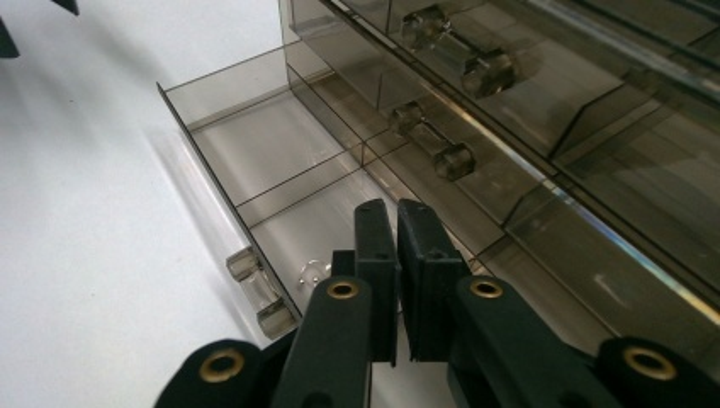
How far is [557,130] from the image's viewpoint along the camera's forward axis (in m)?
0.091

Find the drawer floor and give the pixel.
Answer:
(281,153)

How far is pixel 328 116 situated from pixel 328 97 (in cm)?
1.0

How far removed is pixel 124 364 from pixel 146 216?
63 mm

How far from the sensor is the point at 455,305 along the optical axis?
0.069m

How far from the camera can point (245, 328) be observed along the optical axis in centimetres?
13.8

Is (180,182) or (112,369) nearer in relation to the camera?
(112,369)

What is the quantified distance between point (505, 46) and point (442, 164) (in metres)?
0.039

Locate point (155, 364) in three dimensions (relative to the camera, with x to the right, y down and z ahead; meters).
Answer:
(-0.072, 0.056, 0.129)

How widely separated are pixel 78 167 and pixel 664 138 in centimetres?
22.5

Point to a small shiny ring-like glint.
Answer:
[311,271]

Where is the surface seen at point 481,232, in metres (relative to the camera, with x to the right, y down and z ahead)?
(0.046, 0.010, 0.137)

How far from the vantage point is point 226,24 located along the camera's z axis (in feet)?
0.857

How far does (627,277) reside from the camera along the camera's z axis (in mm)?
93

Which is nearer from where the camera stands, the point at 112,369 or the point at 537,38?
the point at 537,38

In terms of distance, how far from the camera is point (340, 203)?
0.173 metres

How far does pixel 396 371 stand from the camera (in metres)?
0.131

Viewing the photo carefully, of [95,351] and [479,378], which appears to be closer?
[479,378]

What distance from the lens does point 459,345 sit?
0.231ft
